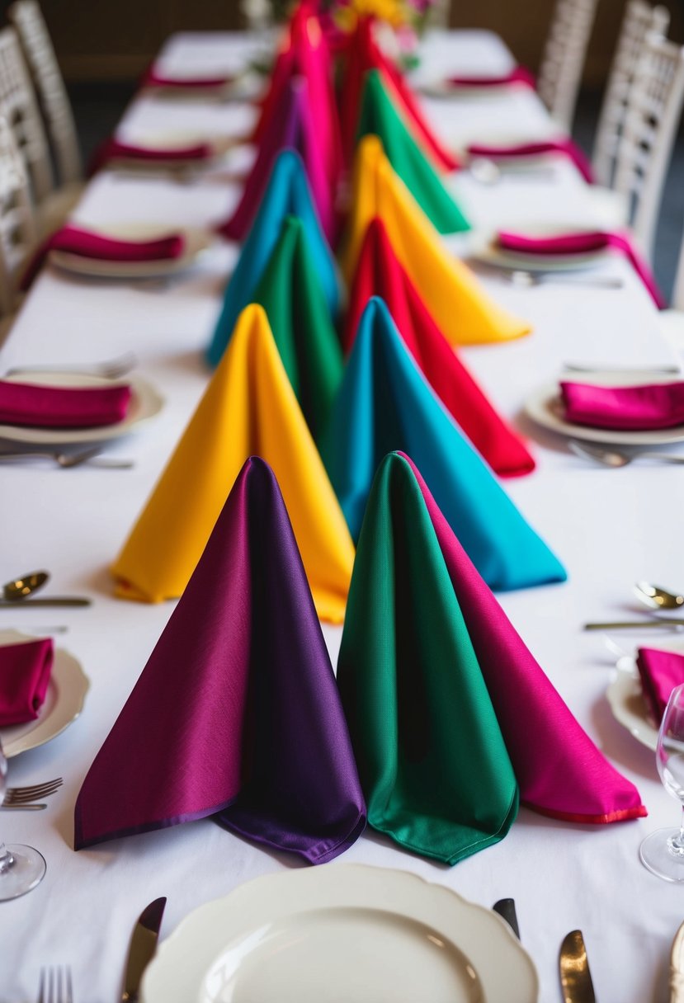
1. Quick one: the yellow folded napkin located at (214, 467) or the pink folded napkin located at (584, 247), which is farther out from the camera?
The pink folded napkin.
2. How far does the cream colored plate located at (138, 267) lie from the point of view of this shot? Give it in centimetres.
214.7 cm.
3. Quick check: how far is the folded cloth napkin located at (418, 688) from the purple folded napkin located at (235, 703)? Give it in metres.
0.131 m.
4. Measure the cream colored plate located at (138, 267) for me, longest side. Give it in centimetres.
20.5 cm.
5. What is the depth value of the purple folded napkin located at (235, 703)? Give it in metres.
1.185 m.
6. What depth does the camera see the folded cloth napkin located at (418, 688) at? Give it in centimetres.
120.9 cm.
